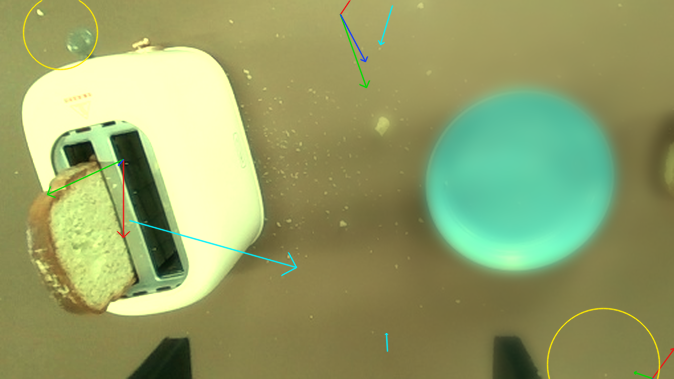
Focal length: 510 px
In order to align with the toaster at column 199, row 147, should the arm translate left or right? left
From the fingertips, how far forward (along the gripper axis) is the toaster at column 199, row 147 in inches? 10.8 inches
